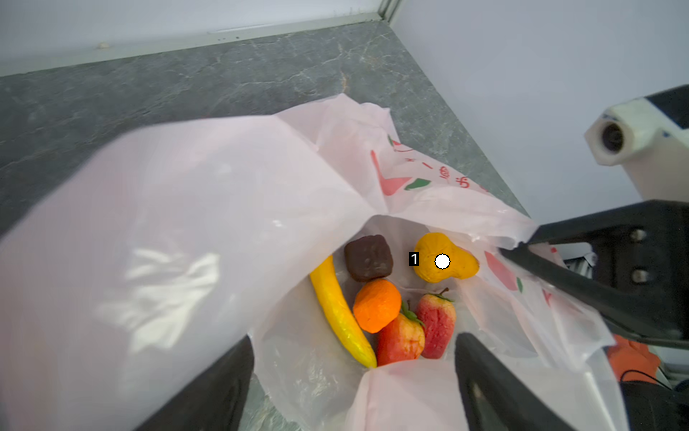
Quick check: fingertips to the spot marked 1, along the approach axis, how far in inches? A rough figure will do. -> 8 in
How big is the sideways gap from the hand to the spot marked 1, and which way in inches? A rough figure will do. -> 5 in to the right
